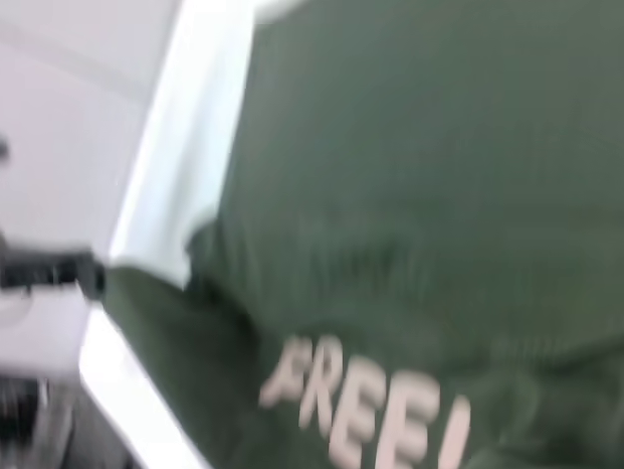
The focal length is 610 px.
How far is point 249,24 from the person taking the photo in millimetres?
683

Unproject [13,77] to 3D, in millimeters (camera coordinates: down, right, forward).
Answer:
(-204, -390, 805)

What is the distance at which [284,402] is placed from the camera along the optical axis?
1.400 ft

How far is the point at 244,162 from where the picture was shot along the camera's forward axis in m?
0.590

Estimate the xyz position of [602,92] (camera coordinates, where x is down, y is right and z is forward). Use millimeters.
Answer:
(-66, 135, 284)

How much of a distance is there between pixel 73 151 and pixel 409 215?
0.626 meters

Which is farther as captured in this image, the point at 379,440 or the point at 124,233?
the point at 124,233

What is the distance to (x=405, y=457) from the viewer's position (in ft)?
1.049

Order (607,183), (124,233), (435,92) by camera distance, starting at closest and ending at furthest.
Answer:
(607,183) → (435,92) → (124,233)

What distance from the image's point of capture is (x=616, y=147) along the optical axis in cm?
27.1

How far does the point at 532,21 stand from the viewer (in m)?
0.333

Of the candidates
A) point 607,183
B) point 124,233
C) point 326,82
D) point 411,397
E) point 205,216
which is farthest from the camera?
point 124,233

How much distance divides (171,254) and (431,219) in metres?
0.417

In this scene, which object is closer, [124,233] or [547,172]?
[547,172]

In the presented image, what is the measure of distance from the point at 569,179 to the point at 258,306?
0.278 metres

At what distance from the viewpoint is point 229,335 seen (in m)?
0.495

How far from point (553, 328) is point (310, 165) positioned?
10.14 inches

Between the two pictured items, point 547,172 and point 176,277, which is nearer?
point 547,172

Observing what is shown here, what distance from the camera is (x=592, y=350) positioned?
0.256 metres

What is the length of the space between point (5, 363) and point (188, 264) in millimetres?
468

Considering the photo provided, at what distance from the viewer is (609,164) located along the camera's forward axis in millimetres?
271

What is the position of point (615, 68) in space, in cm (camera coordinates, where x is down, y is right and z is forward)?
(-7.6, 14.0, 28.2)

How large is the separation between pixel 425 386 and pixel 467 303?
1.97 inches
